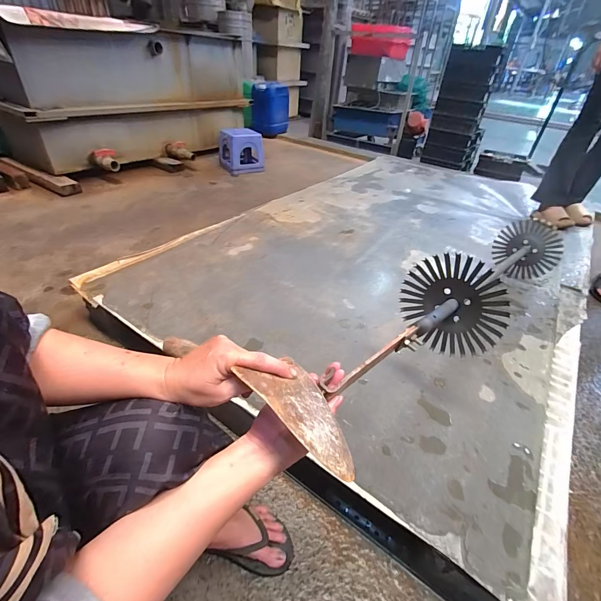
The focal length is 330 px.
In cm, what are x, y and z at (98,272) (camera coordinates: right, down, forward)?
(-64.1, -8.5, 104.8)

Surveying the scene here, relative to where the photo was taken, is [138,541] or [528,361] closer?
[138,541]

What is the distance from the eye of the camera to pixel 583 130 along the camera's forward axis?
1.64m

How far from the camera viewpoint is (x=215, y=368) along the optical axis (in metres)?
0.34

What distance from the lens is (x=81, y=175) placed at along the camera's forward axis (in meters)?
2.14

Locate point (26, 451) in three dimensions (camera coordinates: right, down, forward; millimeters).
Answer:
(-224, 124, 263)

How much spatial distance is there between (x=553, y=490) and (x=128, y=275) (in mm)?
1213

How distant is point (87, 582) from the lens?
0.27 metres

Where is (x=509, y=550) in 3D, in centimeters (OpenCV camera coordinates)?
(34.1, 40.8, 51.4)

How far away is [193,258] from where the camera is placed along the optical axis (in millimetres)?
1164

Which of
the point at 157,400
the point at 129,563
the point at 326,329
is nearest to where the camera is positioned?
the point at 129,563

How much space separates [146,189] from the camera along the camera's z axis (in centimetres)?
212.7

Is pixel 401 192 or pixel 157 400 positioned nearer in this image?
pixel 157 400

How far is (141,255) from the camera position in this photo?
3.830 ft

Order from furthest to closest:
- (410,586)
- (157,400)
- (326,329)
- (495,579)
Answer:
(326,329), (410,586), (495,579), (157,400)

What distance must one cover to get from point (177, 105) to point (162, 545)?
2739 mm

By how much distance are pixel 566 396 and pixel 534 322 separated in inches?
11.70

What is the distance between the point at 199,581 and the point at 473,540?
0.48m

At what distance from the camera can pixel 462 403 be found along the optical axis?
750mm

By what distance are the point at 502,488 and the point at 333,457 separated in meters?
0.50

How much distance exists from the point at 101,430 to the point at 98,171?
7.797ft

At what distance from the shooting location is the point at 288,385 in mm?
346

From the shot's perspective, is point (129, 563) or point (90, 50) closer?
point (129, 563)
